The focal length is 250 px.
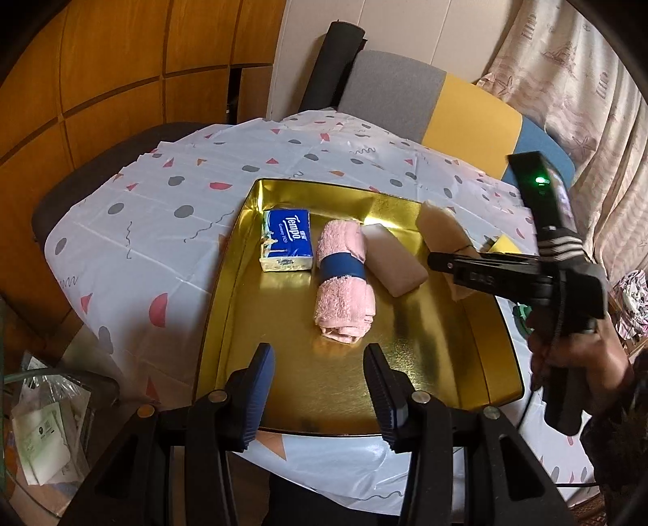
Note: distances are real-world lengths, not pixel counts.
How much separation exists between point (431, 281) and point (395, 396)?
0.252m

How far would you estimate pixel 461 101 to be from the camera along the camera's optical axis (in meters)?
0.669

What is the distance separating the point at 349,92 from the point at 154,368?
111.5 cm

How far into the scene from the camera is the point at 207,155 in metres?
0.402

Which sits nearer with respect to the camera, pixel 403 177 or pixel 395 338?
pixel 395 338

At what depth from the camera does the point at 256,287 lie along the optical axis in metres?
0.245

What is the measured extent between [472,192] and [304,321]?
0.654 meters

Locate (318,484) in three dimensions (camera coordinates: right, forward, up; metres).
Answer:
(0.000, 0.152, -0.163)

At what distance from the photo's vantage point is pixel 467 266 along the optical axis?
154 millimetres

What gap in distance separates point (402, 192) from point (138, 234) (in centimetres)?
44.8

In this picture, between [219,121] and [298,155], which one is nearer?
[298,155]

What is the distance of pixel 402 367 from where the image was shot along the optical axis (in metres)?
0.217

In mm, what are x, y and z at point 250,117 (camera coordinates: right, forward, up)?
(-366, 1094, 888)

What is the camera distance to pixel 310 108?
3.140 ft

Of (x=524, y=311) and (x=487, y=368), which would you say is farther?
(x=524, y=311)

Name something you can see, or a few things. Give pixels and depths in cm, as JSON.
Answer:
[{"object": "blue tissue pack", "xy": [287, 238], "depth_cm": 25.2}, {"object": "pink rolled towel", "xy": [344, 291], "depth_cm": 20.9}, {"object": "cloth", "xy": [439, 230], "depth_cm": 22.7}, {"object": "white sponge", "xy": [395, 259], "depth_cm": 27.1}, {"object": "gold tray", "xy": [425, 356], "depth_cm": 22.8}]

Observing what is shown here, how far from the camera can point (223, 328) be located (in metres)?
0.205

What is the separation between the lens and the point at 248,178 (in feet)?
1.219
